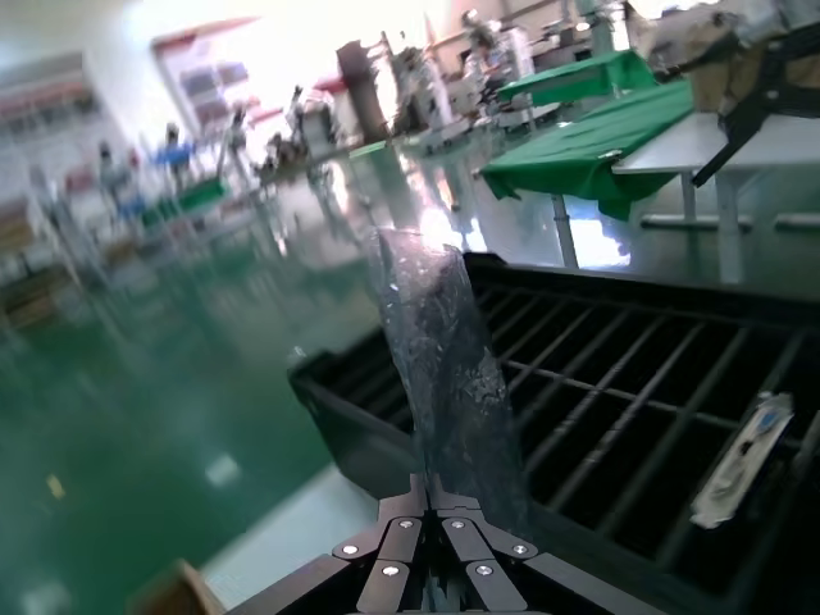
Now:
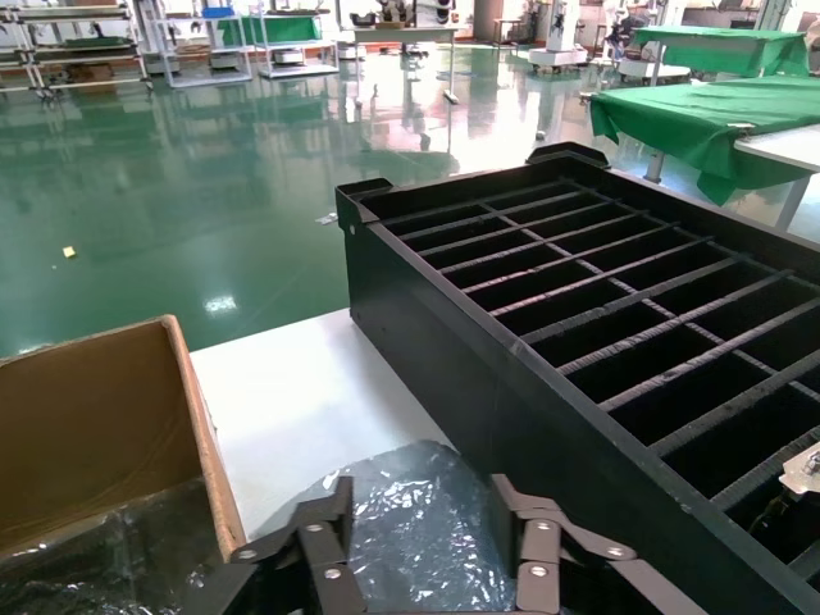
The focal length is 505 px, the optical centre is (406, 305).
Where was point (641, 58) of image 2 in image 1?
[514, 108]
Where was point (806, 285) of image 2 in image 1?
[686, 315]
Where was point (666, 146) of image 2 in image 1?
[560, 189]
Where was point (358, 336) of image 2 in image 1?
[352, 489]
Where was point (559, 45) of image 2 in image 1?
[441, 122]
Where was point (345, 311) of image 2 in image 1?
[335, 469]
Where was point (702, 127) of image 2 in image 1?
[581, 166]
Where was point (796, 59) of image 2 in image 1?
[638, 68]
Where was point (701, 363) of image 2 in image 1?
[623, 425]
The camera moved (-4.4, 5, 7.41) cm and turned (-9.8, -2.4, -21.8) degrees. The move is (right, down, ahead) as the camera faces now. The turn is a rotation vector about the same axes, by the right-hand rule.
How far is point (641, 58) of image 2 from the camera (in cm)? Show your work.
In image 1: (514, 108)
Lens distortion: small
Without the rotation = (514, 108) rotated by (9.8, 2.4, 21.8) degrees = (634, 65)
Parallax in x = 634 - 641 = -7 px, too small to triangulate
Depth ≈ 471.1 cm
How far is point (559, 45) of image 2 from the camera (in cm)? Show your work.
In image 1: (441, 122)
Lens distortion: small
Without the rotation = (441, 122) rotated by (9.8, 2.4, 21.8) degrees = (554, 51)
Parallax in y = 51 - 45 = 6 px, too small to triangulate
Depth ≈ 559.6 cm
